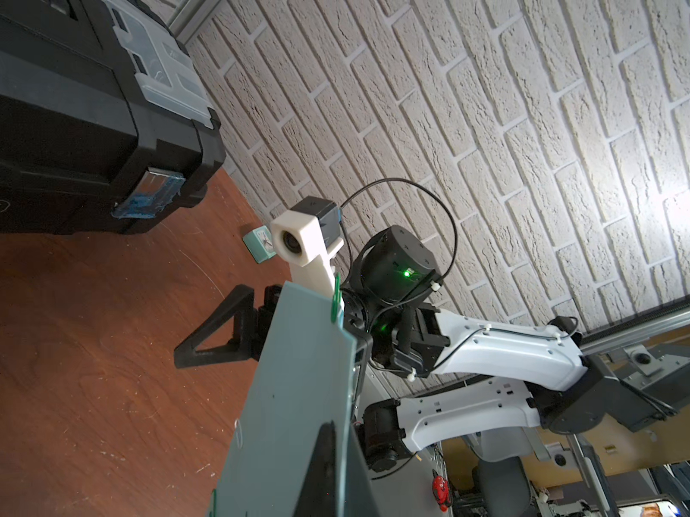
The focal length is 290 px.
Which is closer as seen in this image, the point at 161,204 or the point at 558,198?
the point at 161,204

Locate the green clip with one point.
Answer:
[337, 300]

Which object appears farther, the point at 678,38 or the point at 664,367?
the point at 664,367

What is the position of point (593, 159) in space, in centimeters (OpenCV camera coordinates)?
(46.3, -17.3, 56.1)

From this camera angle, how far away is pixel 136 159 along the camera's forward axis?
0.256 m

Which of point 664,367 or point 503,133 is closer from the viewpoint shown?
point 503,133

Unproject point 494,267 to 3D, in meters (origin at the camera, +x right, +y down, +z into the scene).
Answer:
(0.336, 0.021, 0.664)

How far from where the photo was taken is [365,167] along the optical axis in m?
0.639

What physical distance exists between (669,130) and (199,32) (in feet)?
2.930

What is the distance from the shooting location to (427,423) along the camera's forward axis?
0.446 m

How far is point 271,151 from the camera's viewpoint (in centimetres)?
65.9

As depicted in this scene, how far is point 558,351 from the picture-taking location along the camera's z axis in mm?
373

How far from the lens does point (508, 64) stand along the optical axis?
1.750 feet

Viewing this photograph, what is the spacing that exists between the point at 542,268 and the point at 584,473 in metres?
0.395

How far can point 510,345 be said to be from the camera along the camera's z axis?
0.364 meters

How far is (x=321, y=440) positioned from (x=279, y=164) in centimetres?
65.5

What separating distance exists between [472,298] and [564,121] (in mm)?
371

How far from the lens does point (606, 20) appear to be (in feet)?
1.612
